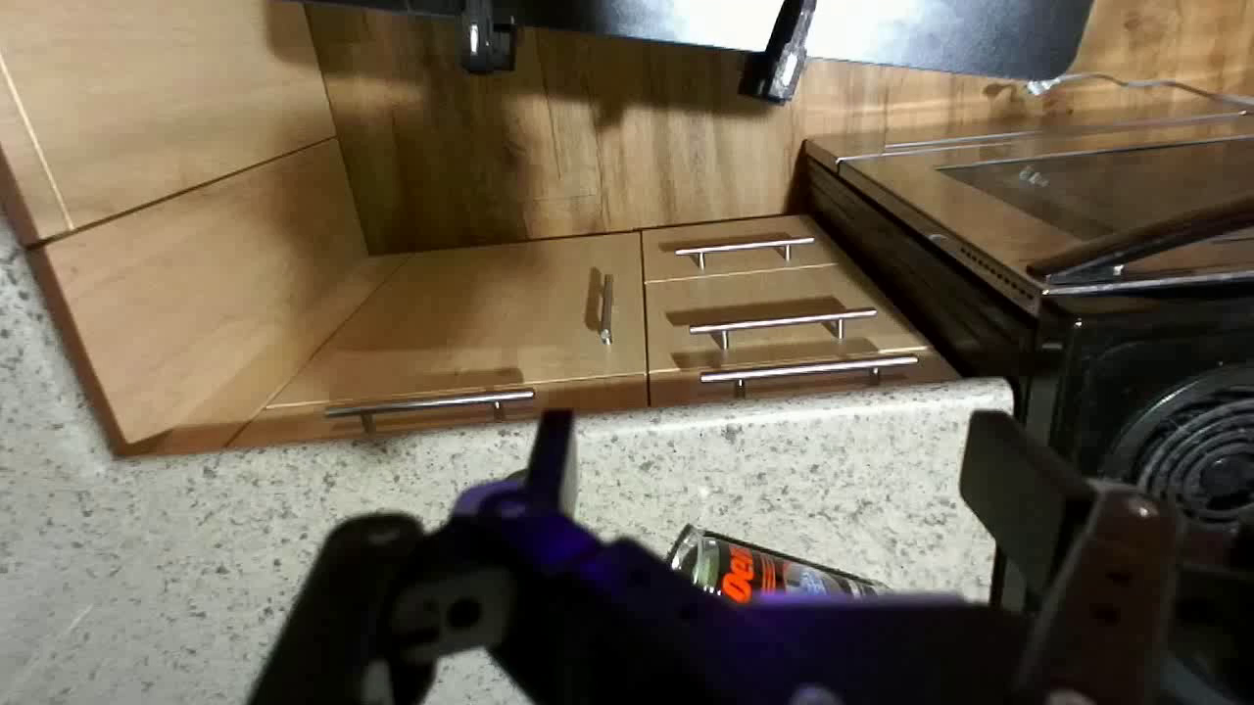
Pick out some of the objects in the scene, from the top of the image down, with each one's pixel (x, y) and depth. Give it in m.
- wooden cabinet: [109, 108], 0.697 m
- wooden cabinet: [754, 245], 1.164 m
- black stove: [1105, 272], 0.570 m
- wooden cabinet: [180, 318], 0.769 m
- wooden cabinet: [816, 328], 0.800 m
- wooden cabinet: [454, 337], 0.896 m

